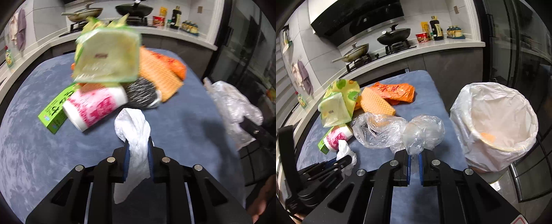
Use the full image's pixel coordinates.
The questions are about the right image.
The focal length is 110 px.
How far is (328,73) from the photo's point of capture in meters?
0.769

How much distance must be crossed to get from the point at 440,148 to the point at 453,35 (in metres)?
1.069

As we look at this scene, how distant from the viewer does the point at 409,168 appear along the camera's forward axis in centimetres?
7.6

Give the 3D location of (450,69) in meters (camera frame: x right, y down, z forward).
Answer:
(0.274, -0.361, 0.735)

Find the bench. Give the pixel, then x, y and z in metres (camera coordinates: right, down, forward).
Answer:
[431, 103], at (0.044, -0.033, 0.281)

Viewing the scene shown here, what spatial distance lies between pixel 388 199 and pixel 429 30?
52.88 inches

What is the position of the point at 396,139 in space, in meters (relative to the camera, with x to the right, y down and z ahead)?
(-0.020, 0.027, 0.121)

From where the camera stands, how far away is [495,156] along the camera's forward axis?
16.1 centimetres

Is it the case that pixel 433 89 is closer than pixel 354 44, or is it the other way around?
pixel 433 89

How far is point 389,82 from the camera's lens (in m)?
0.460

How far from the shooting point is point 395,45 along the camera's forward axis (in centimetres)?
83.4

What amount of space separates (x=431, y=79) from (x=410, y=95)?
0.147 m

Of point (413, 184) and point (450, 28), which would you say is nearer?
point (413, 184)

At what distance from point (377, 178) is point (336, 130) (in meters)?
0.241

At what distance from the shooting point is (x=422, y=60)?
68.1 cm

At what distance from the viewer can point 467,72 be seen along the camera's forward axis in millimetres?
754

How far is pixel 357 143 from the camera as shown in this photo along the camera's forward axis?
23.9cm

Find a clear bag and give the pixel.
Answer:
(396, 131)

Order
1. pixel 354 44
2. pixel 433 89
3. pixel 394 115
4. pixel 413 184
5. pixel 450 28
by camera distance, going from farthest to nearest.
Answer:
1. pixel 450 28
2. pixel 354 44
3. pixel 433 89
4. pixel 394 115
5. pixel 413 184
